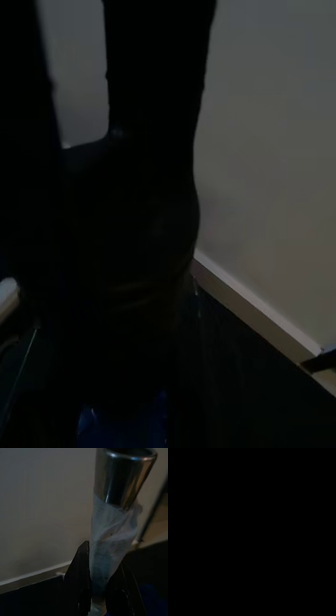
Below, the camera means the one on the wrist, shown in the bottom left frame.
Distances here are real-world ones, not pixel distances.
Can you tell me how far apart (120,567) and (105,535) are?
0.081ft

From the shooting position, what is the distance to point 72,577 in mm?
68

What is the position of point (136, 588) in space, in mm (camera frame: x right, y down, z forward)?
(24, 26, 65)

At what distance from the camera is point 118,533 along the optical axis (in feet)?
0.183

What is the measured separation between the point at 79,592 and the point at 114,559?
0.067ft

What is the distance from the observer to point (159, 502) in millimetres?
688

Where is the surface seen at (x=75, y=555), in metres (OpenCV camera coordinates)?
(-0.004, 0.013, 0.078)

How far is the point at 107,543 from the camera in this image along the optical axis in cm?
5.6

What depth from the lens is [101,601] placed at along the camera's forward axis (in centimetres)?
7.5

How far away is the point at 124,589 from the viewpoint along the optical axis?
2.45 inches

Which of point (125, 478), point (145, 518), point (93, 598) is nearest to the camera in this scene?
point (125, 478)

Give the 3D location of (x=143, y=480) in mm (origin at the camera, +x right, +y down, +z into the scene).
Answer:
(22, -20, 54)

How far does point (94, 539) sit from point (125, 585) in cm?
2.6

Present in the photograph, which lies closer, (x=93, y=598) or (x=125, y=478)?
(x=125, y=478)

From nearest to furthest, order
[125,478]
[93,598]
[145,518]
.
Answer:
1. [125,478]
2. [93,598]
3. [145,518]

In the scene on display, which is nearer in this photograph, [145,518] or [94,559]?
[94,559]

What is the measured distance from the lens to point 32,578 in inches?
26.86

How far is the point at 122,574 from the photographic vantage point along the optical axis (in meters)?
0.068

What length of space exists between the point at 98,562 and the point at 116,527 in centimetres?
1.6

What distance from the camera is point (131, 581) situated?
67 mm

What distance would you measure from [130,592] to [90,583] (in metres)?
0.018

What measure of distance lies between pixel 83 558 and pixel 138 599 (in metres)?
0.031
